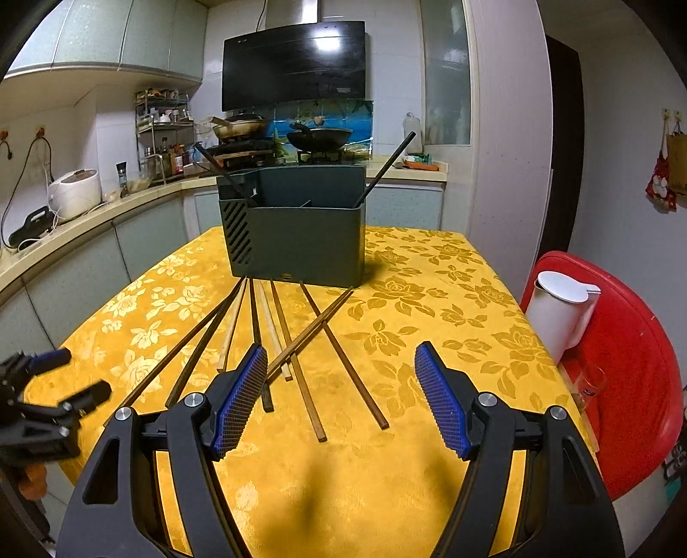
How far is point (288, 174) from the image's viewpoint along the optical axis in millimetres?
349

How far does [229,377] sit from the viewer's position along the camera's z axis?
86mm

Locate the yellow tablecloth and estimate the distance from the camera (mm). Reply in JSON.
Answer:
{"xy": [429, 292], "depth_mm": 358}

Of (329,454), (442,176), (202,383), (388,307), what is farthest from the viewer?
(442,176)

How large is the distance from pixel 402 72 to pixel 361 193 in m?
1.41

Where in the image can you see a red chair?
(631,378)

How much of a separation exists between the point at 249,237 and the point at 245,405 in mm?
316

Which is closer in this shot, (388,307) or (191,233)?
(388,307)

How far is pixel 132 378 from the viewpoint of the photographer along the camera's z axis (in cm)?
20.2

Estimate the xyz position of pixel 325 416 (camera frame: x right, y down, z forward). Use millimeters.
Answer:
(-12, 108, 192)

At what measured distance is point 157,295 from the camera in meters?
0.35

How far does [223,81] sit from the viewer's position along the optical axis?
111.3cm

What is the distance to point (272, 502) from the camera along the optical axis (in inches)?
4.88

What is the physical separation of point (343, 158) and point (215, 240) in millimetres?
992

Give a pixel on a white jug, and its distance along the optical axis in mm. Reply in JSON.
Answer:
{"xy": [562, 309], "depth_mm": 380}

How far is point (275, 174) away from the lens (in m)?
0.35

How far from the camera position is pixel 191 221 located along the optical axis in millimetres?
1123

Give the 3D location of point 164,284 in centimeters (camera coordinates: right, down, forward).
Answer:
(-30.3, 0.5, 38.3)

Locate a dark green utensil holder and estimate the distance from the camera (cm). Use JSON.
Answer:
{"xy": [296, 232], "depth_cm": 34.5}

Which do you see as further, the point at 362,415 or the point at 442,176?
the point at 442,176

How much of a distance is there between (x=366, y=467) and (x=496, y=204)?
831mm
